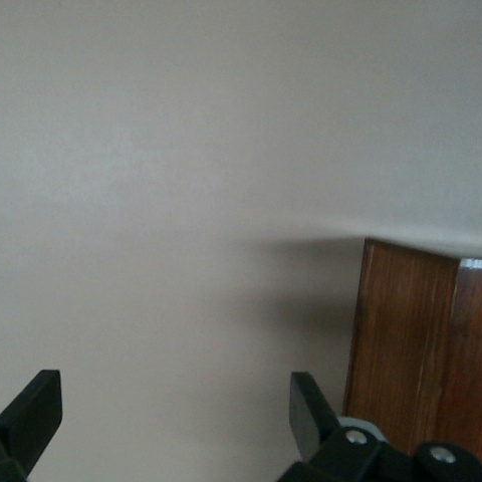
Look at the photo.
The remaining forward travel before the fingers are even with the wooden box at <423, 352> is 18.8 centimeters.
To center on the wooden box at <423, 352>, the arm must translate right.
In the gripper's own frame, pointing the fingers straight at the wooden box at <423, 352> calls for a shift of 21.5 centimeters right and 5.3 centimeters down.
